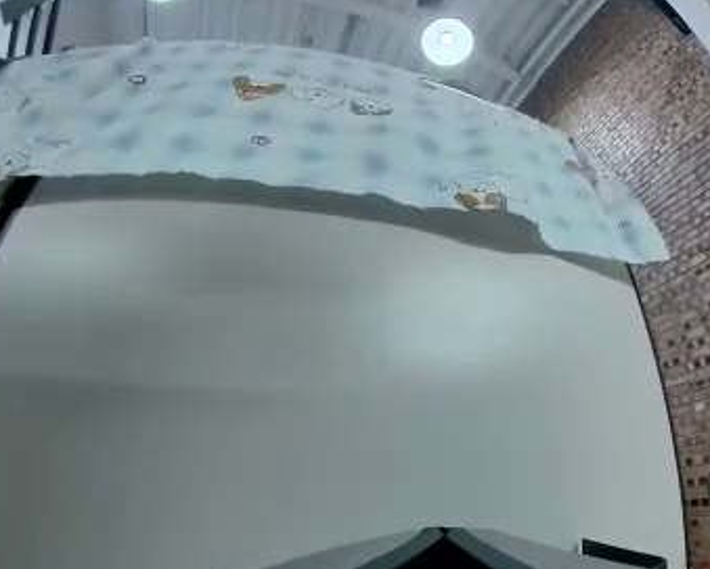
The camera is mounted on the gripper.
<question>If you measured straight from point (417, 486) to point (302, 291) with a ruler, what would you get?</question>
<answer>About 199 millimeters, straight-line.</answer>
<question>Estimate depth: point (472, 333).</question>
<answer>301 millimeters.</answer>
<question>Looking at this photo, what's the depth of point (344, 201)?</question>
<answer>The camera is 371 millimeters from point (344, 201).</answer>
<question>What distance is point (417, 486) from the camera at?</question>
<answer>214 millimeters from the camera.</answer>
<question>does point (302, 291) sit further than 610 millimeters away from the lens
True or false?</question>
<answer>False</answer>
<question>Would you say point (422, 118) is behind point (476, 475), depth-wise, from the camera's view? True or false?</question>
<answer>True</answer>
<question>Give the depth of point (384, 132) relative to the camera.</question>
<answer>About 436 millimeters.</answer>
